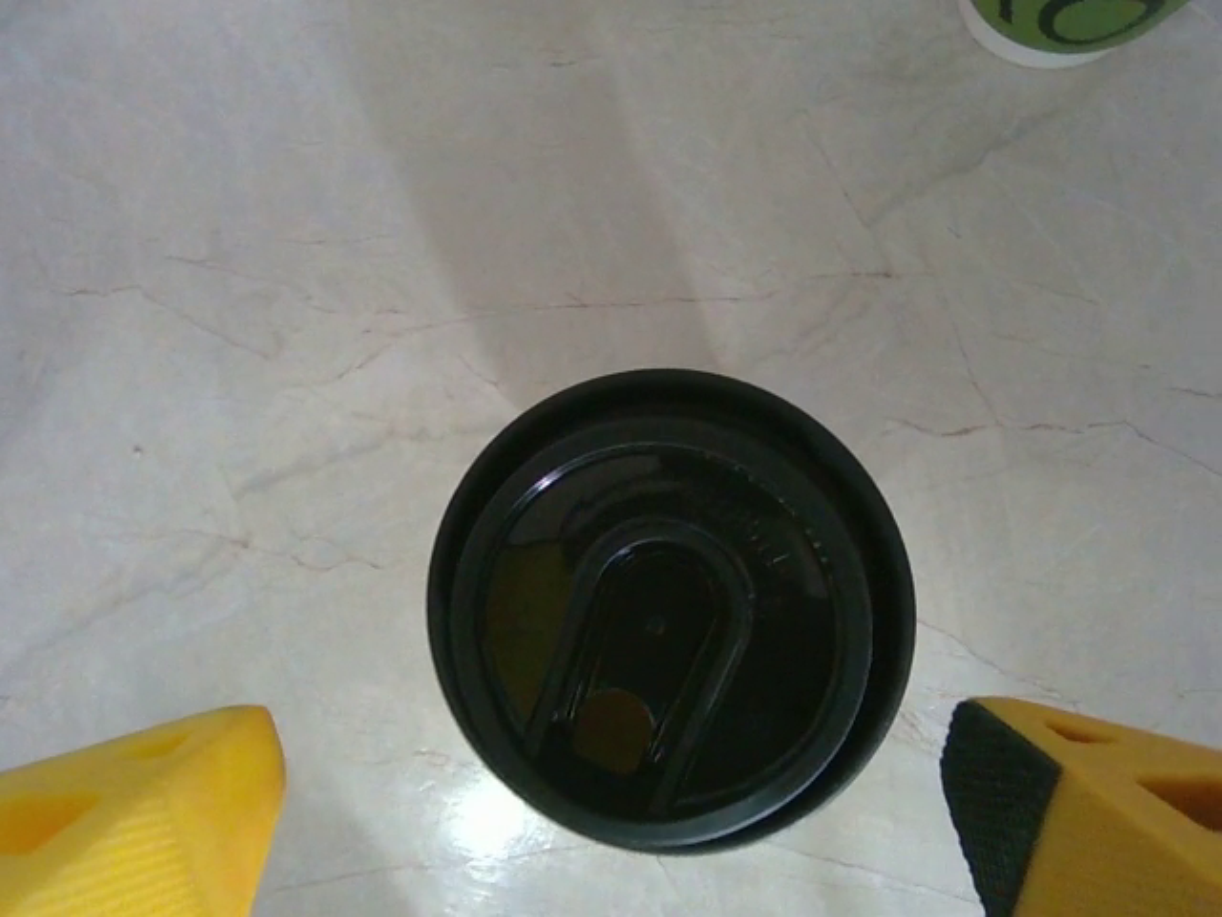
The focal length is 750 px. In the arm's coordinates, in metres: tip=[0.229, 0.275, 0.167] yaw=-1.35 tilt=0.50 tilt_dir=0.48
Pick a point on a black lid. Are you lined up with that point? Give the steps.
Black lid: pixel (673, 581)
Spot straight below the gripper: (647, 658)
Gap right in the picture ≈ 0.005 m
Gap up in the picture ≈ 0.014 m
Picture right, in the arm's axes = (cos(yaw), sin(yaw)) = (cos(-1.35), sin(-1.35)) = (0.219, -0.976)
Picture up, in the arm's axes = (-sin(yaw), cos(yaw)) = (0.976, 0.219)
Move = gap right × picture right + gap up × picture up = 0.005 × (0.219, -0.976) + 0.014 × (0.976, 0.219) = (0.015, -0.002) m
New position = tip + move = (0.229, 0.275) + (0.015, -0.002) = (0.244, 0.273) m
Distance to move = √(0.015² + (-0.002)²) = 0.015 m
Lined up (within 0.02 m)? 0.015 < 0.02, so yes
